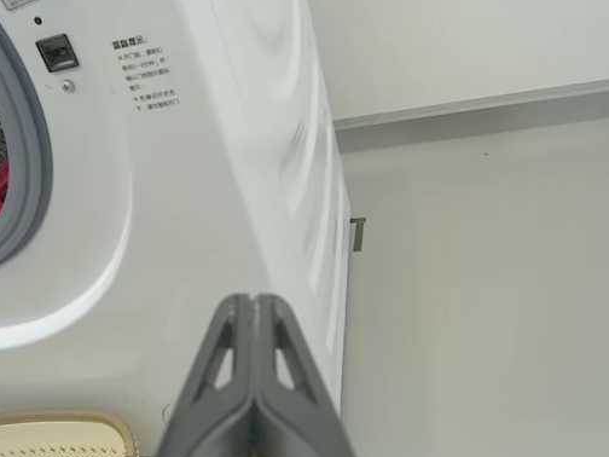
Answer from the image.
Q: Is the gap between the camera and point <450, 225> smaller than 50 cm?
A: no
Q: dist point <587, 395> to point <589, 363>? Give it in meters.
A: 0.042 m
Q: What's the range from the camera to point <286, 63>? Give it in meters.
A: 0.540 m
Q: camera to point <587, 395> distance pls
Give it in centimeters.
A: 60.9 cm
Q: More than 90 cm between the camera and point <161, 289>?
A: no
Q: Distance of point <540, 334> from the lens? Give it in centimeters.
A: 67.7 cm
